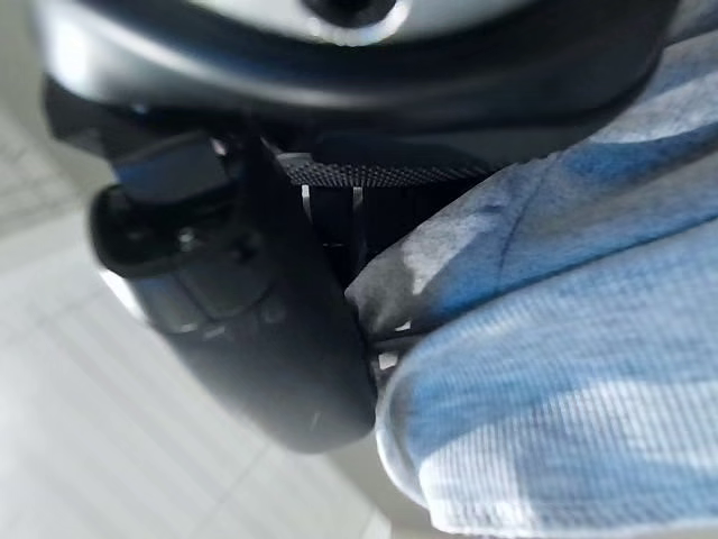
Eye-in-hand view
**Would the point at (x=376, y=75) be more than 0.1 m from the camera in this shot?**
no

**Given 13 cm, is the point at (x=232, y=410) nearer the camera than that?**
yes

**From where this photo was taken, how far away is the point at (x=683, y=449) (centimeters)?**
That's 6 cm.

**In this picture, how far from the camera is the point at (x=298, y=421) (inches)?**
I'd say 3 in.

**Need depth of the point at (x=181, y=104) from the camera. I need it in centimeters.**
Approximately 5 cm.

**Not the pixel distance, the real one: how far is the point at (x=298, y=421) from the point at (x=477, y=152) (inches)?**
Around 3 in.

